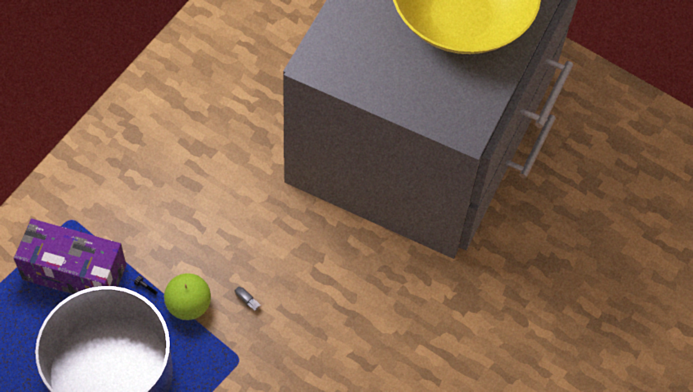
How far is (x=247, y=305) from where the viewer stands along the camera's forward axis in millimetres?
1911

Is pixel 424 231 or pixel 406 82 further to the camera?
pixel 424 231

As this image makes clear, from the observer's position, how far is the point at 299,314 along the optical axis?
1912 millimetres

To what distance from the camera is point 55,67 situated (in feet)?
10.318

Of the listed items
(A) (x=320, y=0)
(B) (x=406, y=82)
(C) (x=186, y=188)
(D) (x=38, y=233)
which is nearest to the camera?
(B) (x=406, y=82)

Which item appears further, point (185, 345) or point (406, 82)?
point (185, 345)

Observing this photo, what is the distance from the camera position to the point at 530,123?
2.067m

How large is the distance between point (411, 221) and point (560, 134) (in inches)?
11.60

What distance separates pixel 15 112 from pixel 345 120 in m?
1.507

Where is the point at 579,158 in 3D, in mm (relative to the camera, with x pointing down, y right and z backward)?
(-55, 344, -2042)

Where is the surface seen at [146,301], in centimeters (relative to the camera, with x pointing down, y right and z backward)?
(13.8, -26.1, -180.9)

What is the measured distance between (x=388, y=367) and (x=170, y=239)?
358 millimetres

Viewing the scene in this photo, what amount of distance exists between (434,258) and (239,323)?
29.0 centimetres

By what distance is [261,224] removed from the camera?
197.3 cm

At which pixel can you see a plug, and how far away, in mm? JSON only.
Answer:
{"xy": [247, 299], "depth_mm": 1903}

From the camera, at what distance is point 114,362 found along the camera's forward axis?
1.865 meters

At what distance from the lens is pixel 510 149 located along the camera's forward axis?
1.930m

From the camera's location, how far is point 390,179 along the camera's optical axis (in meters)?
1.849
